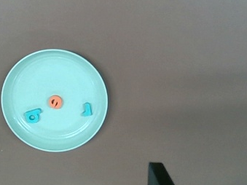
Input: how far the green plate at <63, 136> from gripper fingers
Reply in plain English.
Output: Measured at the fingertips, my distance to the green plate at <63, 136> is 0.397 meters.
